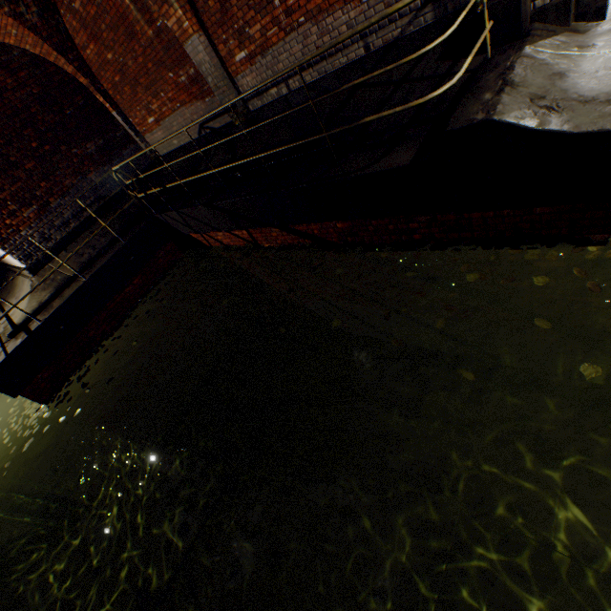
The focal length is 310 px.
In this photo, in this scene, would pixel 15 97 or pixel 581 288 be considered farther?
pixel 15 97

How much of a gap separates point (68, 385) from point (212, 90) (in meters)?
7.21

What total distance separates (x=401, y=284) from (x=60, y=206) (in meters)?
9.20

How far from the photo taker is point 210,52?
602 cm

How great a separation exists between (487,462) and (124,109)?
41.1 feet

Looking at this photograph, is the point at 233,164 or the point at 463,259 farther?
the point at 233,164

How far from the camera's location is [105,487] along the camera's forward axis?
383 inches

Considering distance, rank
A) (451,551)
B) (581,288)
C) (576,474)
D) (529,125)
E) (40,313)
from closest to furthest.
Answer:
(529,125) → (581,288) → (576,474) → (451,551) → (40,313)

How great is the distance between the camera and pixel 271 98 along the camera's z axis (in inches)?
247

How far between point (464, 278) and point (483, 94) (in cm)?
228

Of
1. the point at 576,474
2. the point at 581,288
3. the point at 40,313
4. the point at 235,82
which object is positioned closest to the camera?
the point at 581,288

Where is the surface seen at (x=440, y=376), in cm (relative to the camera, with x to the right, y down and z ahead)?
(283, 149, 639)

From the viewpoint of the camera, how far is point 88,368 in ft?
22.5

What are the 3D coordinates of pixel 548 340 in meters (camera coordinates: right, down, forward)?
(3.67, 0.53, 4.61)

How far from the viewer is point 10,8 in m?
6.38

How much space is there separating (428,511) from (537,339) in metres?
3.61

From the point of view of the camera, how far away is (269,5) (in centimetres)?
495

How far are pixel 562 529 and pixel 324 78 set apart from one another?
816 cm

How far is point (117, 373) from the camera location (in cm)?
782

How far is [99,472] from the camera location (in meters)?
10.3

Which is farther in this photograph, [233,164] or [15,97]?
[15,97]

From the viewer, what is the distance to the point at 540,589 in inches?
175

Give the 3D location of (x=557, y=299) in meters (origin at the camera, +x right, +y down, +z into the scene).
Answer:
(3.26, -0.08, 3.95)
